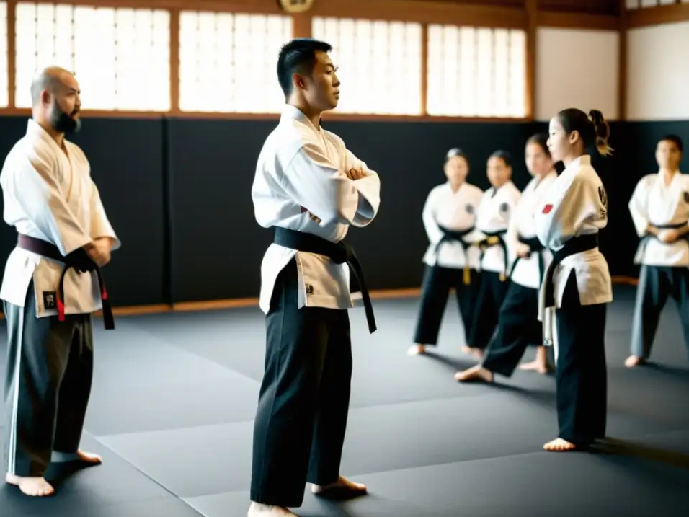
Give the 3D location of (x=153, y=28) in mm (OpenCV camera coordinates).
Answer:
(-1385, -1664, 7714)

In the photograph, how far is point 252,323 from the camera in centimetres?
718

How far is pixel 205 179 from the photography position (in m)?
7.94

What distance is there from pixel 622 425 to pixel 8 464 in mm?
2468

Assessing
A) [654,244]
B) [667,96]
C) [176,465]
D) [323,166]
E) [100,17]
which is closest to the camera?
[323,166]

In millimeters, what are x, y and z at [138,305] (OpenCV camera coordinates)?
(-1497, 341, 7750)

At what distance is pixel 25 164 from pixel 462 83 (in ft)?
20.0

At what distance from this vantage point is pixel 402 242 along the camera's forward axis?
8719mm

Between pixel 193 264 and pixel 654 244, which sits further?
pixel 193 264

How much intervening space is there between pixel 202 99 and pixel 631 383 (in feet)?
13.3

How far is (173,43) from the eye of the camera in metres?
7.75

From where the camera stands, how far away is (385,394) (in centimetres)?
506

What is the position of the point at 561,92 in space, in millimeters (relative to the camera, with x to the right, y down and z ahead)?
(1914, -1465, 9418)

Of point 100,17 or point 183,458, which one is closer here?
point 183,458

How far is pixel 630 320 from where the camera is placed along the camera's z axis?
7290mm

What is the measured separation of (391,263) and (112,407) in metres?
4.22

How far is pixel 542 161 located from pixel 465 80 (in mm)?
3908

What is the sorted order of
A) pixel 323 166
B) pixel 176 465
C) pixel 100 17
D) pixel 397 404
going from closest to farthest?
pixel 323 166 → pixel 176 465 → pixel 397 404 → pixel 100 17

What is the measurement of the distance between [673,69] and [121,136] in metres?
4.62

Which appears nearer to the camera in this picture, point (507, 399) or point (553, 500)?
point (553, 500)

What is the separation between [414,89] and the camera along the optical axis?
28.9ft

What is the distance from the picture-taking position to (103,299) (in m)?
3.71

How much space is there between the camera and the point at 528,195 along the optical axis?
529cm
